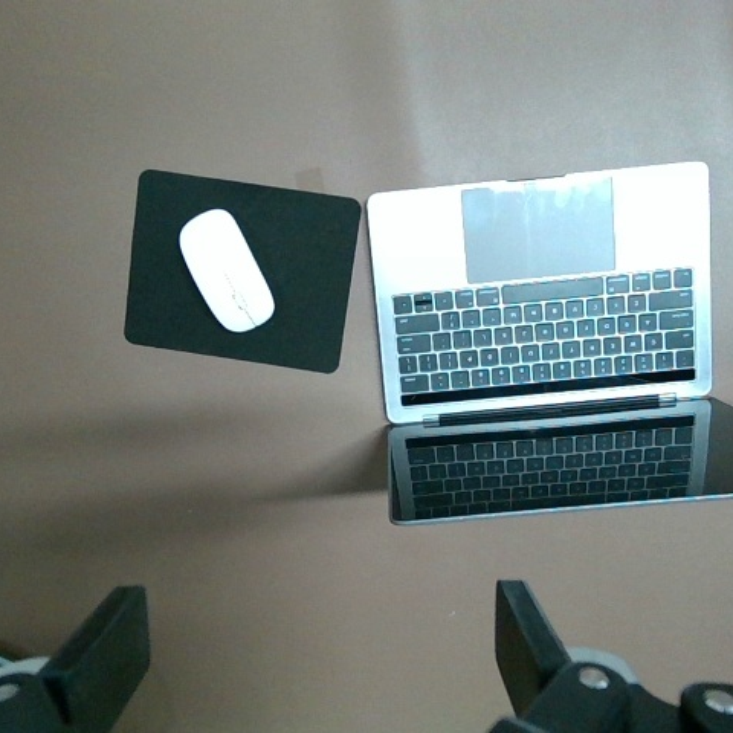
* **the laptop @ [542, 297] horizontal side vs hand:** right
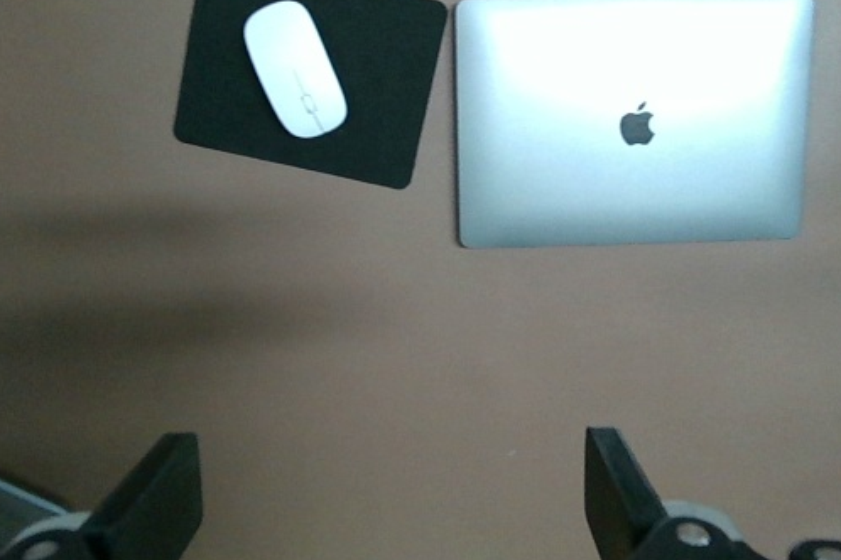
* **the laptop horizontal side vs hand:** right
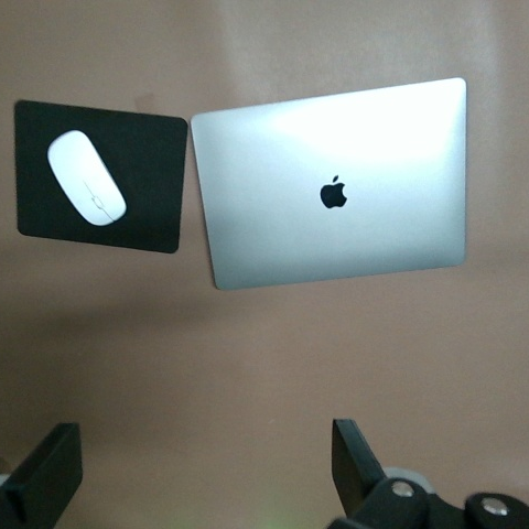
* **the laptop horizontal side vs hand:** right
